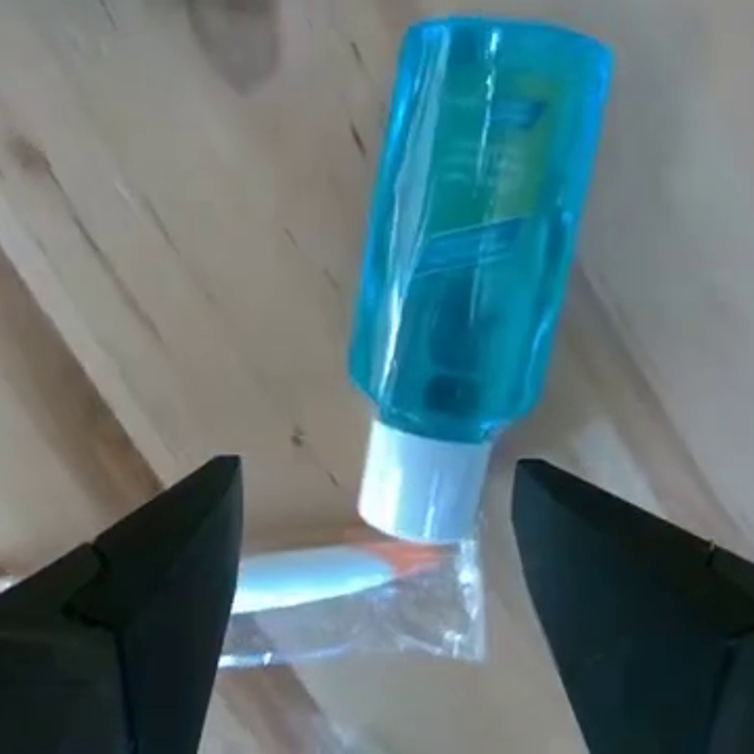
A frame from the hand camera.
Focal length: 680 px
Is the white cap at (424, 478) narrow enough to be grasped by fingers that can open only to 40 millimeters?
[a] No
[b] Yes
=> b
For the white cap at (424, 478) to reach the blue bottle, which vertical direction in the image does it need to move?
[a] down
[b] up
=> b
